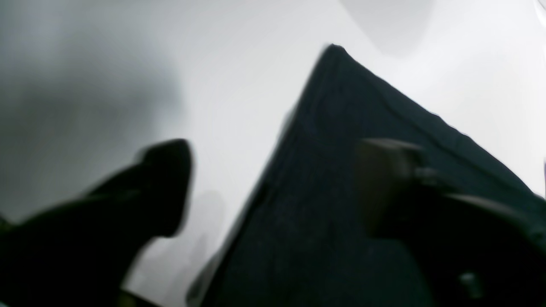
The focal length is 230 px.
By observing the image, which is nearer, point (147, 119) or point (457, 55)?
point (147, 119)

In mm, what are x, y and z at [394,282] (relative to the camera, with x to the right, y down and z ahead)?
(122, 132, 241)

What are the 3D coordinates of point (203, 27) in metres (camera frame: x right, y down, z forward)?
(-0.089, -0.155, 0.277)

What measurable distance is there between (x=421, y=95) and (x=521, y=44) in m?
0.270

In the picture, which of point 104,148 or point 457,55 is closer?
point 104,148

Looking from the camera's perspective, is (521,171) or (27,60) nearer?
(27,60)

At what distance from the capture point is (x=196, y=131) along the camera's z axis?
244 millimetres

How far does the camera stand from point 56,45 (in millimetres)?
239

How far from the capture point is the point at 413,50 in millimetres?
328

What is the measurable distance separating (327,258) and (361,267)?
0.038 meters

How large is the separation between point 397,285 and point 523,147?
0.289m

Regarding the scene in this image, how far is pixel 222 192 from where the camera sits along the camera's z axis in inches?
9.18

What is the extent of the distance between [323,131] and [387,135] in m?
0.083

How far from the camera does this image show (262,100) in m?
0.267

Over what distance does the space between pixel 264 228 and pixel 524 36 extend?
0.562 meters

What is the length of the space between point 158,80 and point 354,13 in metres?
0.275

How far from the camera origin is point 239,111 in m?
0.258

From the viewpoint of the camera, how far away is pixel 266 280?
0.712 ft

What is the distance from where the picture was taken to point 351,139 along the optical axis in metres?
0.272

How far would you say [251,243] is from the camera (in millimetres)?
223

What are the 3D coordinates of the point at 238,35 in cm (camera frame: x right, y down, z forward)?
(-4.8, -14.8, 28.2)
